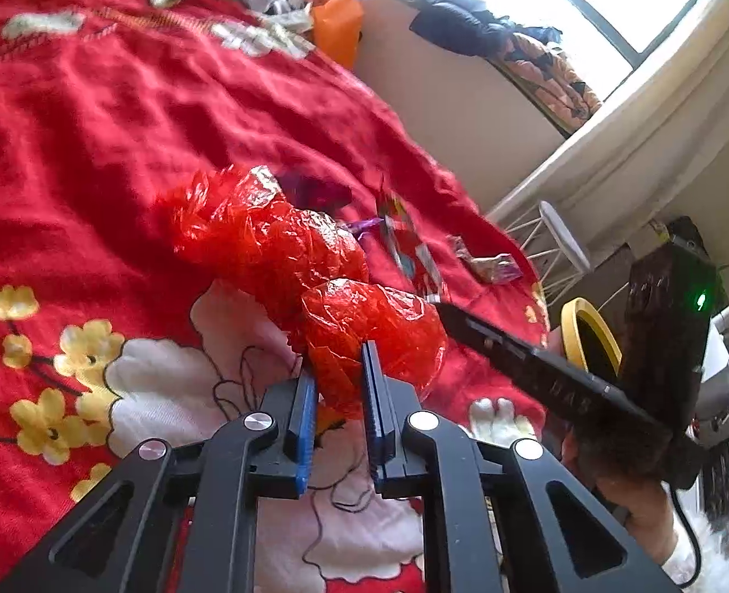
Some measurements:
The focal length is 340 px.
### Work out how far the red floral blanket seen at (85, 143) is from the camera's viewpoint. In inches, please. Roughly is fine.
5 in from the camera.

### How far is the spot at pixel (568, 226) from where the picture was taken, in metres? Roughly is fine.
Looks like 1.14 m.

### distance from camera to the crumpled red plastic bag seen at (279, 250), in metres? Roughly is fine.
Depth: 0.12 m.

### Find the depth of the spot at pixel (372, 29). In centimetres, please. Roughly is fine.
I'd estimate 124 cm.

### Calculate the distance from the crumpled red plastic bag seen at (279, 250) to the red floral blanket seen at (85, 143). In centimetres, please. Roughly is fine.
Just about 13 cm.

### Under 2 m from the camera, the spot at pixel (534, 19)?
Yes.

